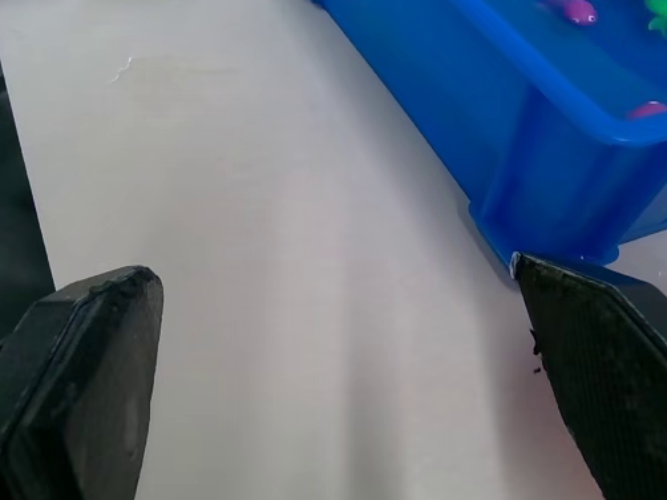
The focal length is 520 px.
Operator: depth of the spot at (362, 41)
Give it in cm.
Robot: The spot at (362, 41) sits about 30.2 cm away.
Operator: depth of the spot at (246, 172)
Give it in cm.
Robot: The spot at (246, 172) sits about 26.0 cm away.
Operator: depth of the spot at (459, 176)
Give it in cm.
Robot: The spot at (459, 176) sits about 24.9 cm away.
Operator: depth of the spot at (258, 337)
Give it in cm.
Robot: The spot at (258, 337) sits about 20.9 cm away.
Operator: depth of the spot at (108, 105)
Give it in cm.
Robot: The spot at (108, 105) sits about 28.5 cm away.
